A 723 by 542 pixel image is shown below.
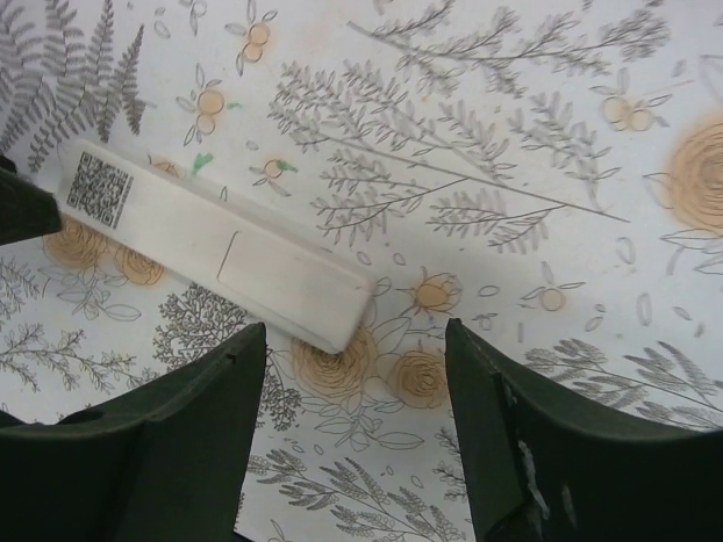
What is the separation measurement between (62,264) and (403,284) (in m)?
0.18

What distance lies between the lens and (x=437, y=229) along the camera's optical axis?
193 millimetres

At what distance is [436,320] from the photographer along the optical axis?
0.646ft

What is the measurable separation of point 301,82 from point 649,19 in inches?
5.38

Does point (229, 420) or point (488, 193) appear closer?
point (229, 420)

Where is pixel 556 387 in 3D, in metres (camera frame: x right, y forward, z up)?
(0.040, 0.094, -0.024)

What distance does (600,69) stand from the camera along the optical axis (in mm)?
174

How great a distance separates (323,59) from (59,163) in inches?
5.67

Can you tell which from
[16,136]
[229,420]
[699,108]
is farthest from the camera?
[16,136]

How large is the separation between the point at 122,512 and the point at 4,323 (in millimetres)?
244

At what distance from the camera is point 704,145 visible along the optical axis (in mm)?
170

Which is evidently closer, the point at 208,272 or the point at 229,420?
the point at 229,420

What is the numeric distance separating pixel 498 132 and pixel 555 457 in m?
0.15

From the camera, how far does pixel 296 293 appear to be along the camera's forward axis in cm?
18.5

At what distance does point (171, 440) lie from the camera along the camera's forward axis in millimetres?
76

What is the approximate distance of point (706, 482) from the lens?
0.139 ft

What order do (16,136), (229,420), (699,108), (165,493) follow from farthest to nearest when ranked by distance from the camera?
1. (16,136)
2. (699,108)
3. (229,420)
4. (165,493)

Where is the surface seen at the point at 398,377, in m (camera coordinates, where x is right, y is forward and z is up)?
(0.016, 0.203, -0.048)

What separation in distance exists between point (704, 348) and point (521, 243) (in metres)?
0.08

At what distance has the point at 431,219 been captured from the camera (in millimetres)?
193

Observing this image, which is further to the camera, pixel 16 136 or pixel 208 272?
pixel 16 136

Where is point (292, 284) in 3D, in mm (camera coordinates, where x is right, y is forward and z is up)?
(-28, 185, -6)

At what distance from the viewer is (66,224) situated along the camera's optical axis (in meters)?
0.23
